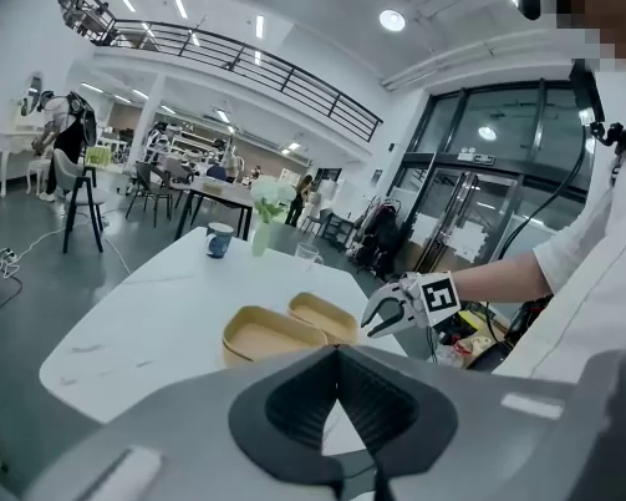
**depth of the spot at pixel <281, 334>
Give it in metres. Number only.**
0.35

**Out of the spot at pixel <285, 286> and the spot at pixel <273, 147>, which is closer in?**
spot at pixel <285, 286>

**Do you think the spot at pixel <434, 182> or the spot at pixel <390, 94> is closer to the camera?**
spot at pixel <434, 182>

**Checking: how far is the spot at pixel <230, 128> from my camera right now (metres)? Number only.**
3.78

**Need depth of the spot at pixel <378, 279> from the camera. Give it in metres. Number only.**
3.00

**what's the real distance the spot at pixel <390, 94> to the spot at pixel <285, 286>
Give it in metres. Number only.**
4.73

